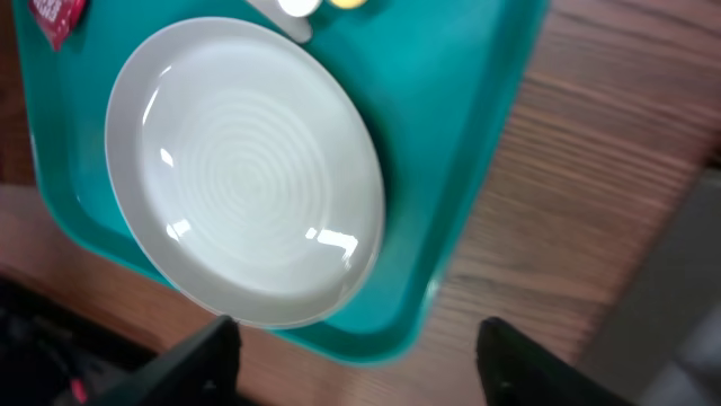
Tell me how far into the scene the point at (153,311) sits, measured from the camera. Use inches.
12.2 inches
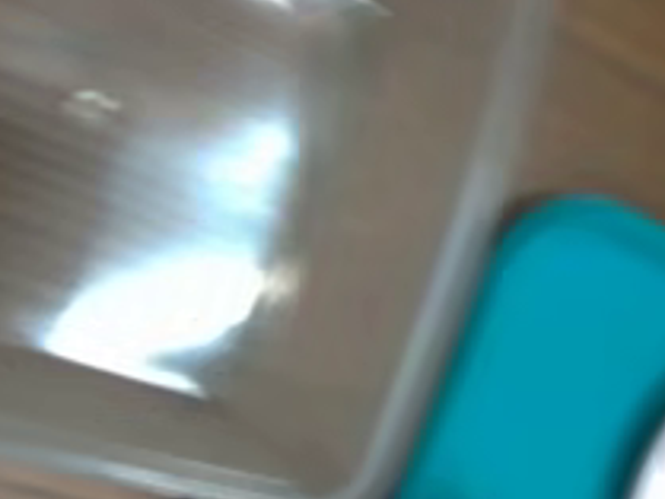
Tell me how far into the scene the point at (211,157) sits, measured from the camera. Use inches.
14.6 inches
